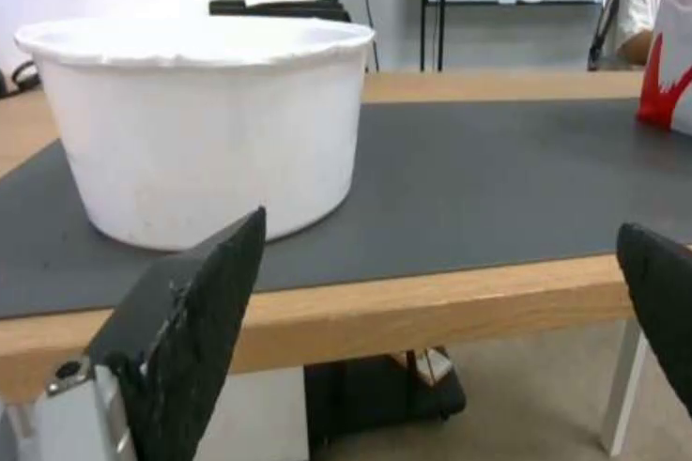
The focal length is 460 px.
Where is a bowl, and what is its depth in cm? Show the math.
Pixel: (203, 136)
Opposite edges: (60, 135), (357, 128)
Size in pixels = sqrt((357 - 60)^2 + (135 - 128)^2) = 297 px
True size ≈ 18.6 cm
Distance from the camera = focal length * true size / size in pixels = 460 * 18.6 / 297 = 28.8 cm
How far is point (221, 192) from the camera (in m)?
0.28
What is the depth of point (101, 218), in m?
0.29
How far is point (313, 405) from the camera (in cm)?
124.6
